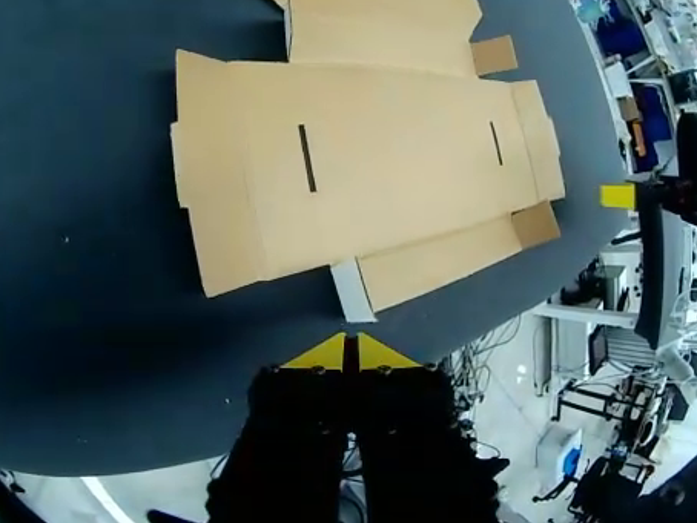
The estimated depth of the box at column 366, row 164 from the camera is 8.3 inches.
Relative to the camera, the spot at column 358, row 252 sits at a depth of 8.3 inches.
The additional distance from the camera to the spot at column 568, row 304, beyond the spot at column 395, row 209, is 52.0 inches.
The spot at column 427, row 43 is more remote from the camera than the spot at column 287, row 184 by 1.7 inches.
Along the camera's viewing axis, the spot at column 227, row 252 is 6.3 inches out.
